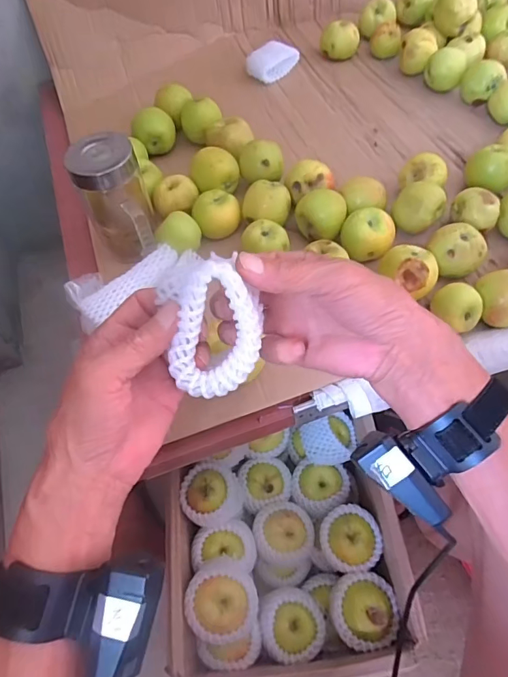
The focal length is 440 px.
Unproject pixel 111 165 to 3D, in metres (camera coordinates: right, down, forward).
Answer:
(-0.152, -0.186, 0.475)

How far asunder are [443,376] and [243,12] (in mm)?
844

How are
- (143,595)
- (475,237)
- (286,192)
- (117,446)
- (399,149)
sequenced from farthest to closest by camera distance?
(399,149)
(286,192)
(475,237)
(117,446)
(143,595)

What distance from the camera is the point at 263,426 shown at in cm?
45.7

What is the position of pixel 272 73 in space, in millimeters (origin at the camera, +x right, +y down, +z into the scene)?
(31, -443, 740)

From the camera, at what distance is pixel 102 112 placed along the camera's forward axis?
76.1 centimetres

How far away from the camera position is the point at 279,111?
0.715 meters

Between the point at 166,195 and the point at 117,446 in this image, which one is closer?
the point at 117,446

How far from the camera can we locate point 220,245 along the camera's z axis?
58.3 cm

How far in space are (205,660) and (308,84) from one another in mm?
853

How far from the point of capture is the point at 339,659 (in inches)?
19.94

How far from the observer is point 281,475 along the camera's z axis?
24.98 inches

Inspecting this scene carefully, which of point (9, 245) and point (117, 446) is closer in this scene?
point (117, 446)

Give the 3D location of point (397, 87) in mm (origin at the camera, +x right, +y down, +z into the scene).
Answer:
(238, -417, 737)

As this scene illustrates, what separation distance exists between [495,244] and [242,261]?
1.329ft

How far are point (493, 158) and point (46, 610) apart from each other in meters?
0.636

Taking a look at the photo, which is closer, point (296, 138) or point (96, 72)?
point (296, 138)

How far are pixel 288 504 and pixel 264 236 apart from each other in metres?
0.363

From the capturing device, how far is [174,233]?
1.692 feet

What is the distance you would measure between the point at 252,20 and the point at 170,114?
1.104 feet

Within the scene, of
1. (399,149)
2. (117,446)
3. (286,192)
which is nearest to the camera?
(117,446)

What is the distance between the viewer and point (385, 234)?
510mm

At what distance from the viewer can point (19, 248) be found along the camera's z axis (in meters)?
1.085
